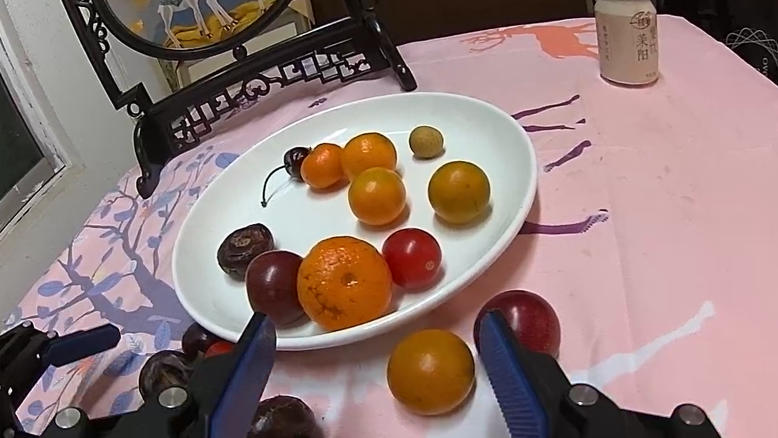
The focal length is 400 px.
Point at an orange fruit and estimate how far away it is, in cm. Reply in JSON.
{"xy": [345, 283], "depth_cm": 17.3}
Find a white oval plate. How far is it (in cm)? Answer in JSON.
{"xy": [481, 134], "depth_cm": 27.9}
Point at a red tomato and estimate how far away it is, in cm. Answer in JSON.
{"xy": [412, 254], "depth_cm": 19.0}
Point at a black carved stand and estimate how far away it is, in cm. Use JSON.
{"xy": [348, 47], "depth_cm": 48.1}
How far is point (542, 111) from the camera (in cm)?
31.3
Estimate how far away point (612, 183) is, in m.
0.222
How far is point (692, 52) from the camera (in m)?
0.323
